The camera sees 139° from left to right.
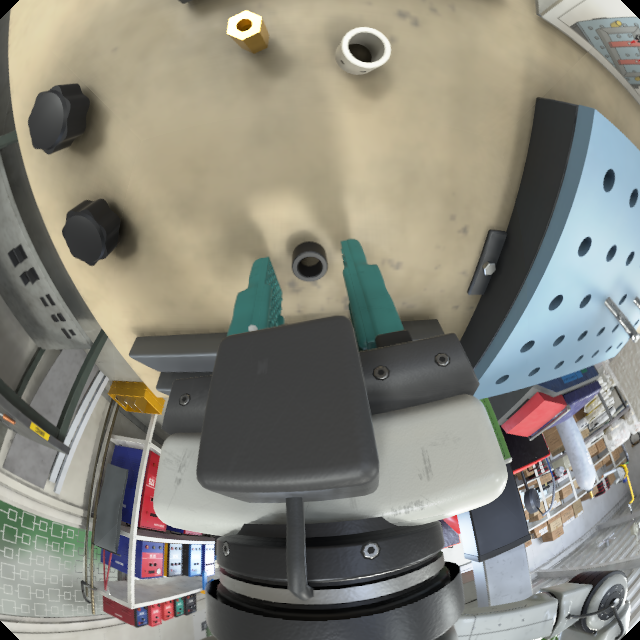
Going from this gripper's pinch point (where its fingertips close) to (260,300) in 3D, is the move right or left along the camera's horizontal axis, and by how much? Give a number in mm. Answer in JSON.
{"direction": "left", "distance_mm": 21}

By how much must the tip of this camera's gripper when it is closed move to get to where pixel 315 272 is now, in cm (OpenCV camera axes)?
(0.3, 0.1, 1.0)

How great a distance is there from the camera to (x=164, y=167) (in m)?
0.12

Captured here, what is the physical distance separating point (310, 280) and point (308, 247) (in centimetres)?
2.1

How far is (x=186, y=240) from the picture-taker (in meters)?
0.15

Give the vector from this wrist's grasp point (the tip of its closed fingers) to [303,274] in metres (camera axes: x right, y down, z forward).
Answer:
(-0.004, 0.003, 0.008)

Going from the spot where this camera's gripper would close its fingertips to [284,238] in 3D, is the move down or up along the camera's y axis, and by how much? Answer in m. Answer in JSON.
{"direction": "up", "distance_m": 0.019}

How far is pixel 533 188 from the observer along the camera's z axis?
0.12 metres

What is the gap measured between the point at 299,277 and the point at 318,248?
0.071 feet

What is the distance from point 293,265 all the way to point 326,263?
0.02 meters

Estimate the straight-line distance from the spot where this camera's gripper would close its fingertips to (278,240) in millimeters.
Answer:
27

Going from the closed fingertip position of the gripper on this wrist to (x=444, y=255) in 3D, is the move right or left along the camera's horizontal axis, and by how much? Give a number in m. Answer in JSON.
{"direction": "right", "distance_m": 0.096}

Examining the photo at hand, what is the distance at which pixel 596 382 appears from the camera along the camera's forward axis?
95.2cm

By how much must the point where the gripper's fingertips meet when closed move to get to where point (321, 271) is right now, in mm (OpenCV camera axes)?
(7, 1, 5)

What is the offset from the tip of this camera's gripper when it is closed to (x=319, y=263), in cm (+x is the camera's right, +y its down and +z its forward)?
(0.6, -0.5, 1.2)

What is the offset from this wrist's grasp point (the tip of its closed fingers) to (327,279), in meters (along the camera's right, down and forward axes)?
(0.011, 0.003, 0.027)

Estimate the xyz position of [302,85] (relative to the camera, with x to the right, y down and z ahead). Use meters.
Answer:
(-0.009, -0.116, 0.094)

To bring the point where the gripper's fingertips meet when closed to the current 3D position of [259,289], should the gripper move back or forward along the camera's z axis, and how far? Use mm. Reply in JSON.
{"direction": "back", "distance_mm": 30}

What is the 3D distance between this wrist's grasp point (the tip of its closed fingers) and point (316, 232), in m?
0.02

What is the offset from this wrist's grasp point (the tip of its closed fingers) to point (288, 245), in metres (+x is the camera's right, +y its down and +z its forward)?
(-0.014, -0.016, 0.006)
